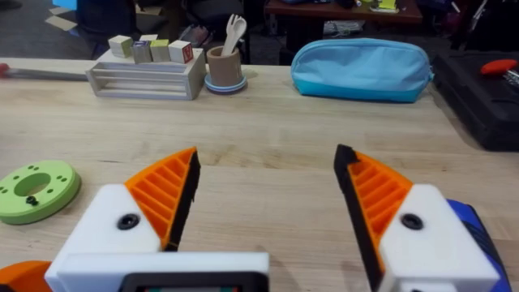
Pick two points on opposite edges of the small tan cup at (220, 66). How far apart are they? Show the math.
Real span ≈ 5.6 cm
Edges: (209, 68), (240, 64)
Span in the image = √((240 - 209)² + (68 - 64)²) = 31 px
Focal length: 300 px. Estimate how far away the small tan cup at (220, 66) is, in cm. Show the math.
Depth = focal length · real span / span in the image = 300 · 5.6 / 31 = 54.2 cm
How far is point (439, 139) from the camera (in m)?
0.445
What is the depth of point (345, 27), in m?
2.751
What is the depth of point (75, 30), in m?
2.593
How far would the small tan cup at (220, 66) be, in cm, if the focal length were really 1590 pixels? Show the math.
Depth = focal length · real span / span in the image = 1590 · 5.6 / 31 = 287.2 cm
